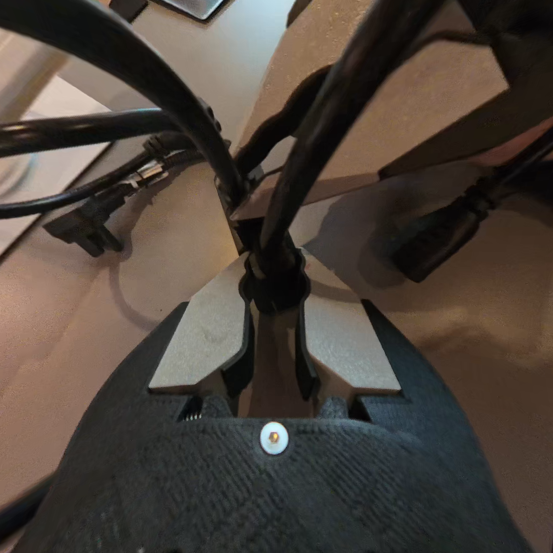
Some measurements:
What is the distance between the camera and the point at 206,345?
Approximately 7.5 centimeters.
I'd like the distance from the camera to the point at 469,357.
Approximately 15.1 centimeters.
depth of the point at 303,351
7.4 centimeters, roughly.
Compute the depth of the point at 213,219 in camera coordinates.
Somewhere near 19.7 centimeters.
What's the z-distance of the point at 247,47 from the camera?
Roughly 24.1 centimeters from the viewpoint.
